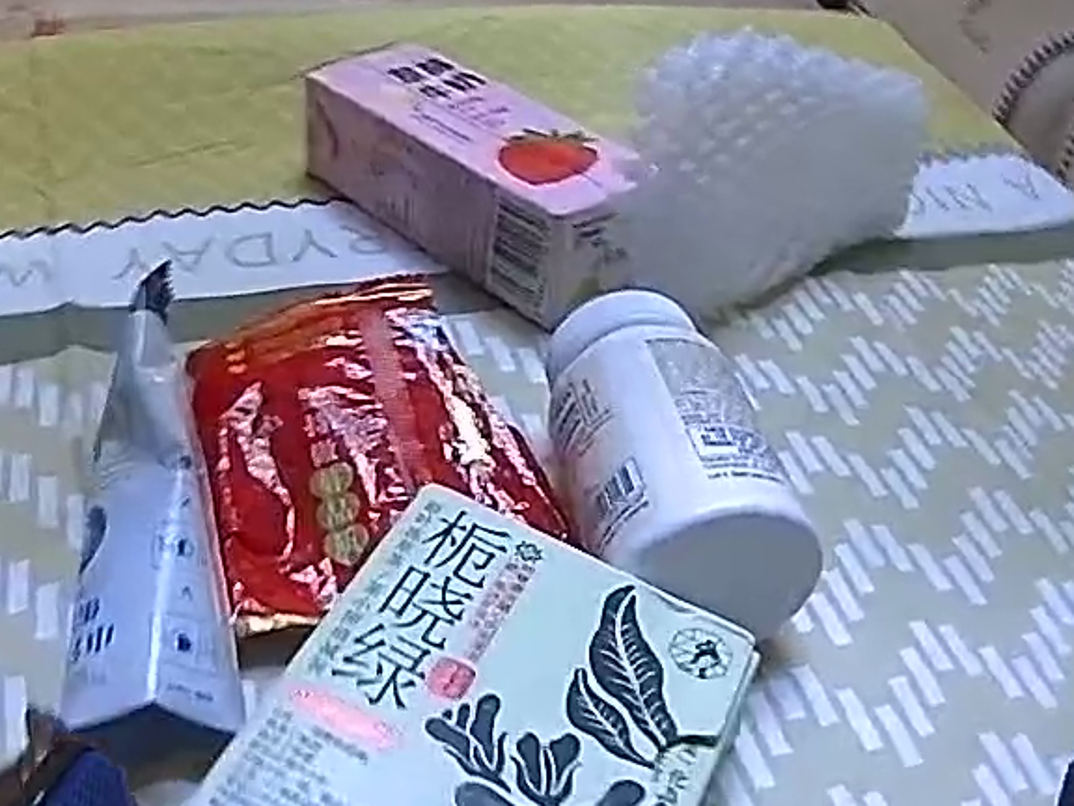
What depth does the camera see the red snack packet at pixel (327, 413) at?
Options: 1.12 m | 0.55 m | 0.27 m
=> 0.27 m
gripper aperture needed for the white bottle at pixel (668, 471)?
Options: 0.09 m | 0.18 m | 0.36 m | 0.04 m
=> 0.04 m
